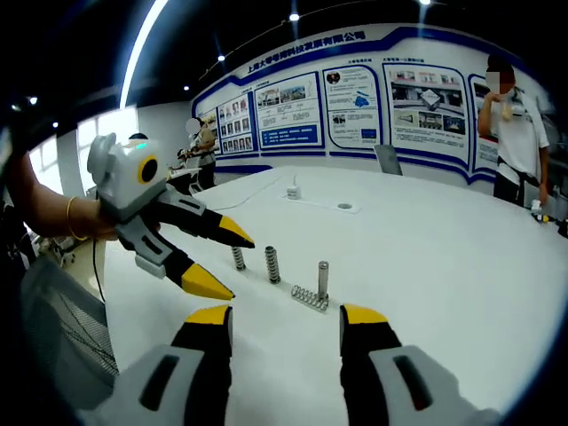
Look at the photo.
camera proximity the point at (323, 161) vs the point at (427, 163) ... the point at (427, 163)
the point at (155, 109) vs the point at (224, 248) nearer ... the point at (224, 248)
line length the point at (323, 161) to the point at (340, 280) ... 2.3 m
farther from camera (the point at (340, 280) vs the point at (370, 153)) ... the point at (370, 153)
viewer distance to the point at (201, 248) ... 0.4 m
the point at (427, 163)–the point at (201, 248) distance ... 2.2 m
3D dist the point at (155, 109) to the point at (370, 153) ... 4.8 m
